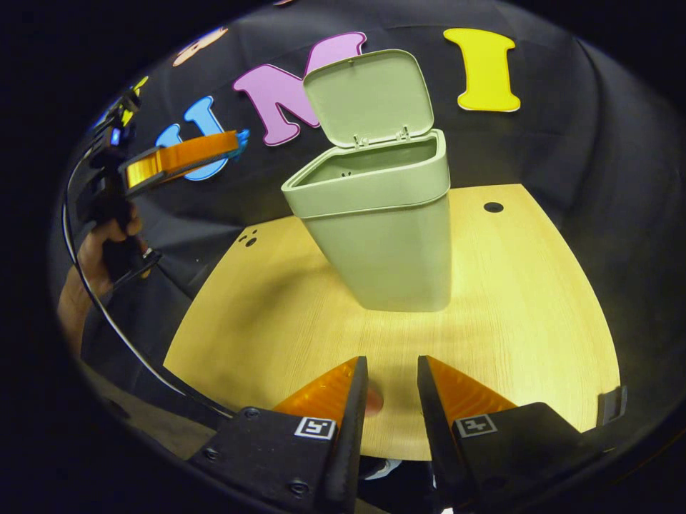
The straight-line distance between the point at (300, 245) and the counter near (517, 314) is 57.7 centimeters.
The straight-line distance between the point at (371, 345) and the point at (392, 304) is 8.3 centimeters.
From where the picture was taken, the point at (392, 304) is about 35.6 centimeters away.
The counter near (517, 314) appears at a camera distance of 26.3 centimeters.
